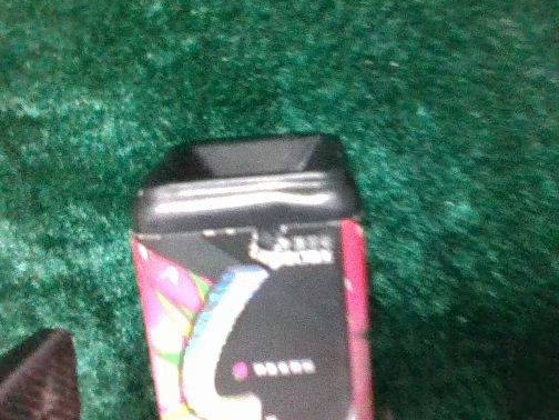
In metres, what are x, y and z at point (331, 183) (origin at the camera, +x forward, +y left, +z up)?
(0.111, -0.009, 0.004)

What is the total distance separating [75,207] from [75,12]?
1.67 inches

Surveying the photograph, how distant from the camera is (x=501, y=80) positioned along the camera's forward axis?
0.141m

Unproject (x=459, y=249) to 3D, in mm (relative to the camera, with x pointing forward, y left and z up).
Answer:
(154, -42, -9)

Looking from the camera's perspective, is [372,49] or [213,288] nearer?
[213,288]

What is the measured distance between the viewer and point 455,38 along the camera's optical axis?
13.9 cm

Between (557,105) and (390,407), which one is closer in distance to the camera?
(557,105)

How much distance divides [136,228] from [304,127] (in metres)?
0.049

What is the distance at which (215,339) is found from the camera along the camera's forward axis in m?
0.116

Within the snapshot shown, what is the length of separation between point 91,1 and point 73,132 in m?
0.028

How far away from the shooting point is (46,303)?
0.530 feet

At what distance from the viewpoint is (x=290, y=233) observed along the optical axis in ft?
0.363

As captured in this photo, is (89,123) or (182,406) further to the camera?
(89,123)

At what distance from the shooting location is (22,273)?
16.0 cm

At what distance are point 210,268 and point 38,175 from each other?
6.0cm

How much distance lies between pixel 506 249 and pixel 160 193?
8.4cm

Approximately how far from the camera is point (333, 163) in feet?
0.379

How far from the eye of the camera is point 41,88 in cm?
14.5

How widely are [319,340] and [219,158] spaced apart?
39 mm

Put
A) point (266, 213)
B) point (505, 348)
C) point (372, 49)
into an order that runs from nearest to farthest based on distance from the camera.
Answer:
point (266, 213) → point (372, 49) → point (505, 348)

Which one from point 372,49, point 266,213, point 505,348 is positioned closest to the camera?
point 266,213

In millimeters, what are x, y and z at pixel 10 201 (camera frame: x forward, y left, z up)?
(153, 60, 2)

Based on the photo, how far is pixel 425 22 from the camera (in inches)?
5.45
